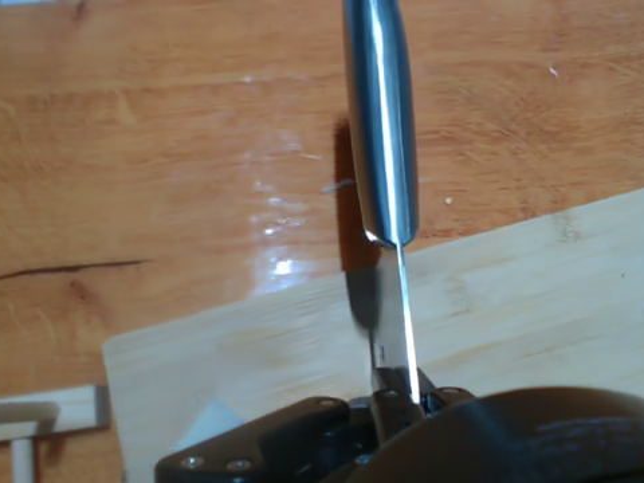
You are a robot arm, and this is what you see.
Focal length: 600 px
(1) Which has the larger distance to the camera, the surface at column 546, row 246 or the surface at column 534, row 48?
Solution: The surface at column 534, row 48
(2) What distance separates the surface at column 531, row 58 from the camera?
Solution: 0.357 meters
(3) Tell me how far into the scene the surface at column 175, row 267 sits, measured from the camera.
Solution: 0.321 meters
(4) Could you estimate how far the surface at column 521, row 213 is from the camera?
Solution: 0.331 meters
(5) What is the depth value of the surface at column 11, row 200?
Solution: 0.330 meters
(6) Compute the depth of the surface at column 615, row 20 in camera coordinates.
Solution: 0.364 meters
